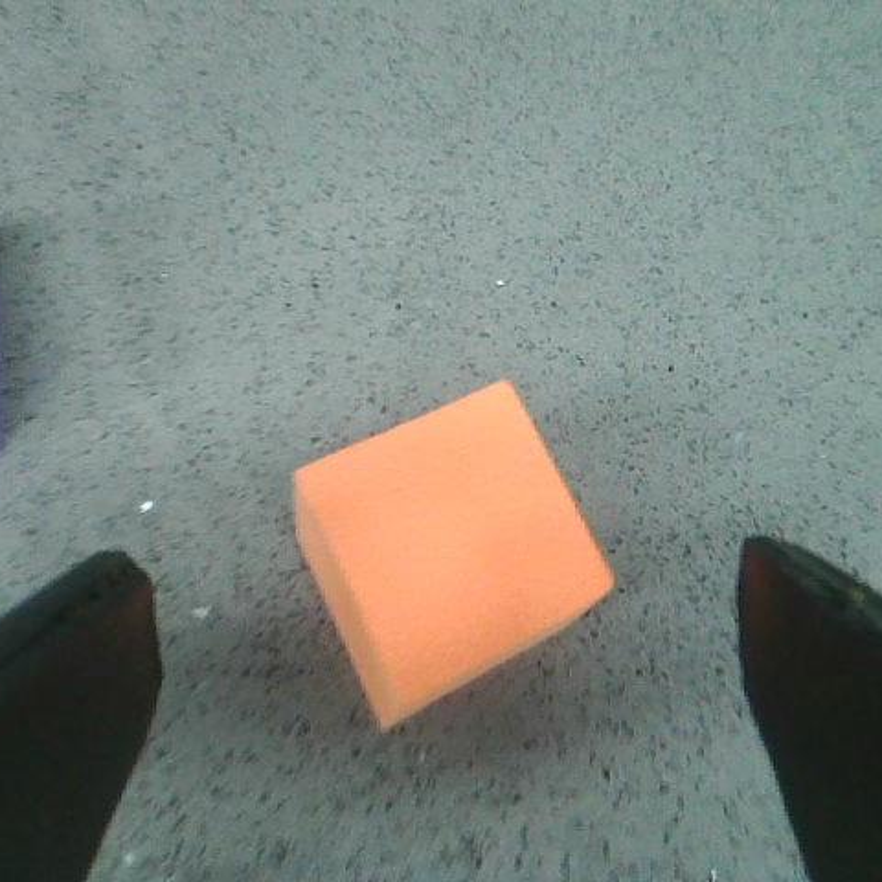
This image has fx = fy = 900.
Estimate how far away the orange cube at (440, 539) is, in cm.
21.0
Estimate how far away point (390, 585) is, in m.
0.202
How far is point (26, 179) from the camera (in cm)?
30.3
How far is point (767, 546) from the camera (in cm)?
10.2
